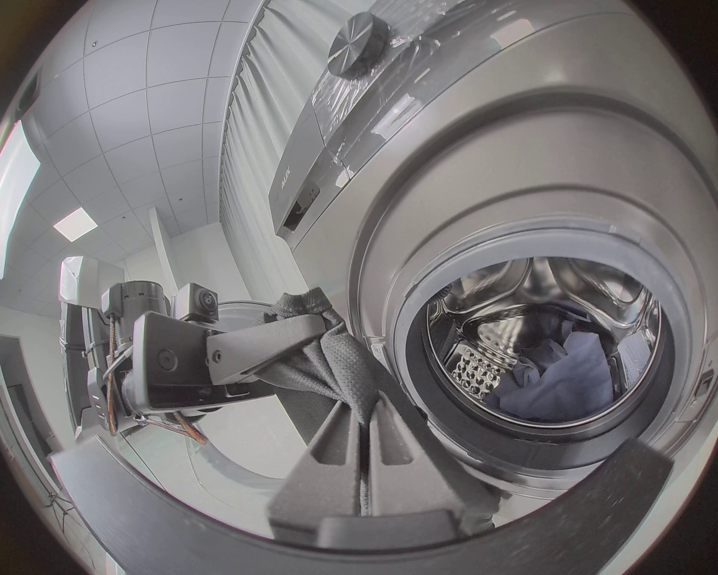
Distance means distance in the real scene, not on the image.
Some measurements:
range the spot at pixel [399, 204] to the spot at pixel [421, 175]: 3.2cm
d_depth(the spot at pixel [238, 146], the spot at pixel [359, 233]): 138.6cm
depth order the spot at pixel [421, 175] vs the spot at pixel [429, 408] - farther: the spot at pixel [429, 408]
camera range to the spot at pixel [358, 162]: 14.8cm
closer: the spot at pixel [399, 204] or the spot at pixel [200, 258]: the spot at pixel [399, 204]
